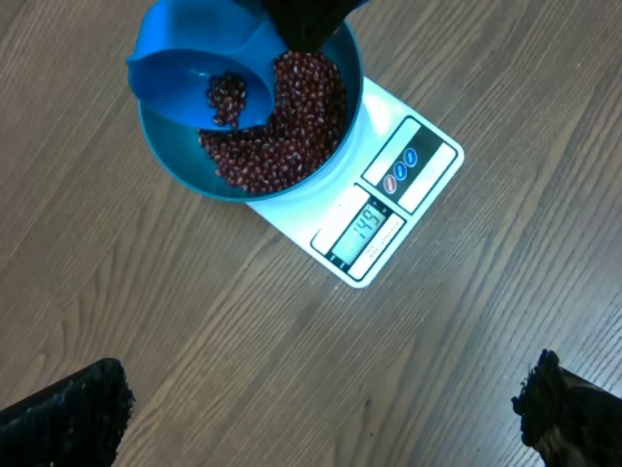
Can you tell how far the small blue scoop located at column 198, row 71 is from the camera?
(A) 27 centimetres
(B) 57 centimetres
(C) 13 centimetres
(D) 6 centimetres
A
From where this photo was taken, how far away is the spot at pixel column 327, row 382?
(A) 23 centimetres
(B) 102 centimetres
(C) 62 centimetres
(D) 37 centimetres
D
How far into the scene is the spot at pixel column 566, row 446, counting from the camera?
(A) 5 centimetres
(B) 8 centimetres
B
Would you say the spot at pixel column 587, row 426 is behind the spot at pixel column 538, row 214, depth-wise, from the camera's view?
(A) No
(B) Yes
A
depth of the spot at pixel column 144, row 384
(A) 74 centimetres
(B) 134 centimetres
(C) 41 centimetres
C
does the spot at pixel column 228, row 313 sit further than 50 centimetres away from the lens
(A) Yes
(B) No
B
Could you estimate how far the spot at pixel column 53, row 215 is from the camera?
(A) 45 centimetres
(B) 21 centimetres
A
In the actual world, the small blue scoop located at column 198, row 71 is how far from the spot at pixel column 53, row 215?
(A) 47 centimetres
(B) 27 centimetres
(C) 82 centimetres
B
